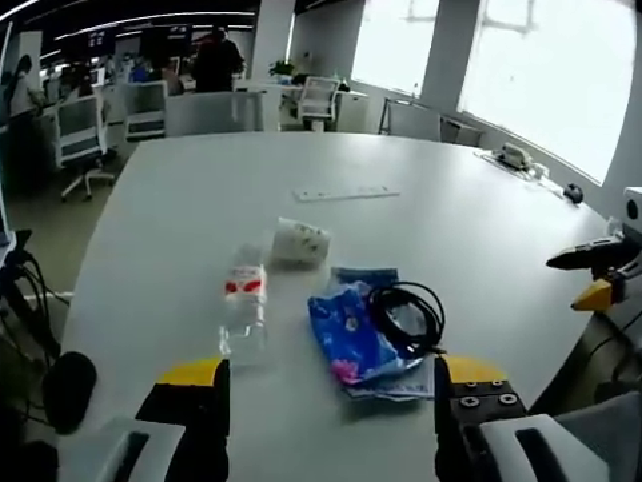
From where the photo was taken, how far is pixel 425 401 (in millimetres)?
263

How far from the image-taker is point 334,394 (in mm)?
266

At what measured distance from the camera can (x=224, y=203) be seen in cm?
55.8

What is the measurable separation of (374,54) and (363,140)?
141.42 inches

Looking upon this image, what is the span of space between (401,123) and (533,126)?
1.533 meters

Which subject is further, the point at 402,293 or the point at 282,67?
the point at 282,67

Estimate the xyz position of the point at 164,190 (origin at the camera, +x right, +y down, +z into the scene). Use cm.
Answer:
(-36.2, -11.6, 57.4)

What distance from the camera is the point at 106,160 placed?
2.039m

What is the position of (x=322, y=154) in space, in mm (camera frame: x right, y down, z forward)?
(3, -284, 897)

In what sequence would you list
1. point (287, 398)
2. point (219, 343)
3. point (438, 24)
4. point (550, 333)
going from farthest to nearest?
point (438, 24) → point (550, 333) → point (219, 343) → point (287, 398)

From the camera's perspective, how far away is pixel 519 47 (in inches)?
67.59

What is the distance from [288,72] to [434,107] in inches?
75.59

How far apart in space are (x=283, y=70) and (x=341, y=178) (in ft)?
10.768

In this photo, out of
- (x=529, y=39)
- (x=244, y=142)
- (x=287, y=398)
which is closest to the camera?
(x=287, y=398)

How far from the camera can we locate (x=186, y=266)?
392 mm

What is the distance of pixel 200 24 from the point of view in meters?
4.302

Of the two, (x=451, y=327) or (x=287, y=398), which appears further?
(x=451, y=327)

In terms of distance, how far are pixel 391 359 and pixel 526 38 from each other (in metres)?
3.095

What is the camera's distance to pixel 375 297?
1.170ft

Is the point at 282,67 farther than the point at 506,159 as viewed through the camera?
Yes

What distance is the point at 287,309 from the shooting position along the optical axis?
35.9 cm

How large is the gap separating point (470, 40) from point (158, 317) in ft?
11.216

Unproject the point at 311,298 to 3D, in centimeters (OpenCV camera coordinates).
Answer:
(-1.2, 7.1, 34.4)
